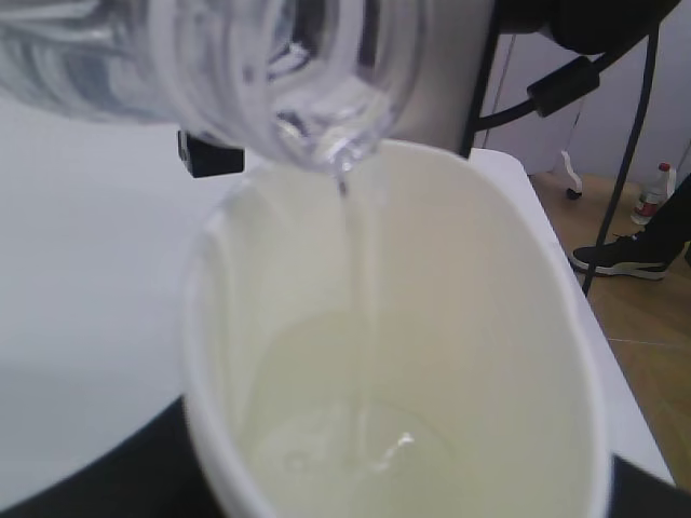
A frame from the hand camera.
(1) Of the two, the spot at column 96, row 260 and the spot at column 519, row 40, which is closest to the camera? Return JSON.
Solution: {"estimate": "spot at column 96, row 260"}
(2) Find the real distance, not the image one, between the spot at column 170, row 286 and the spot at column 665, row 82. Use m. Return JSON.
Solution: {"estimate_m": 2.31}
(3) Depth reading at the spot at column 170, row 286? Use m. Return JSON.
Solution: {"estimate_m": 0.33}
